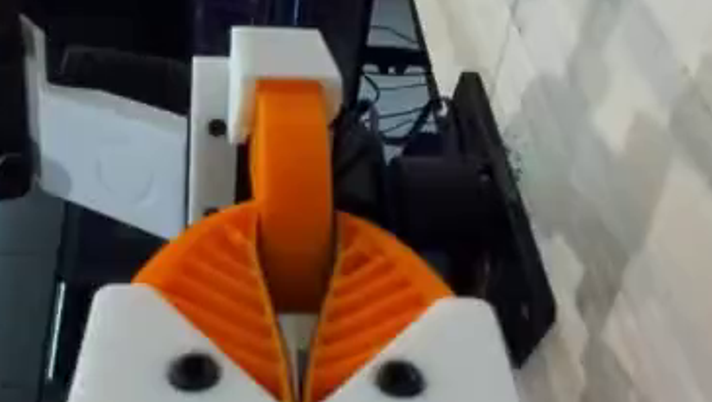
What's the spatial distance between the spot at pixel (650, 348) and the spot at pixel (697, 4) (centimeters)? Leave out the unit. 14.1
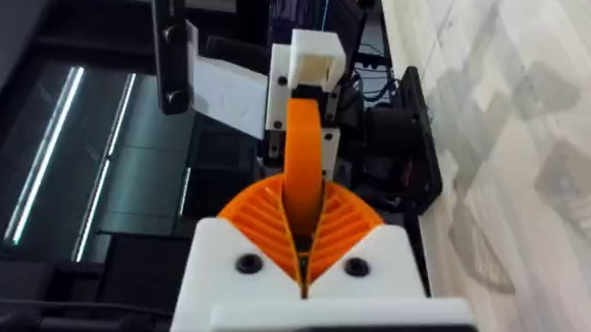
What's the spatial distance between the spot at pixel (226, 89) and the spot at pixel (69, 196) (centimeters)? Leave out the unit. 280.3
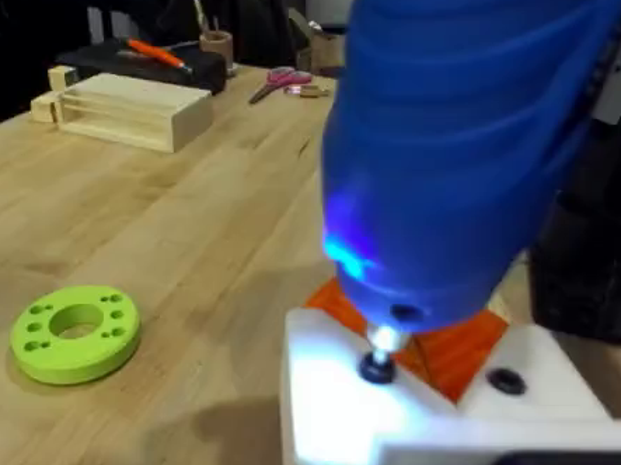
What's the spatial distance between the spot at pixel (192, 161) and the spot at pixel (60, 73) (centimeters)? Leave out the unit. 27.3
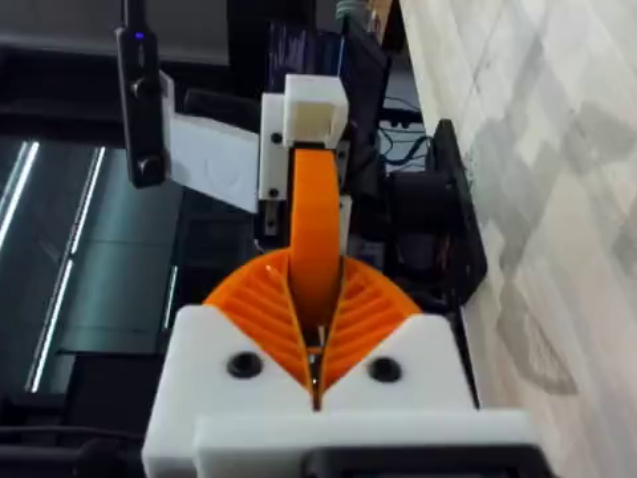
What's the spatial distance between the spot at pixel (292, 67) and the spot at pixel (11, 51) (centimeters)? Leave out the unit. 285.5
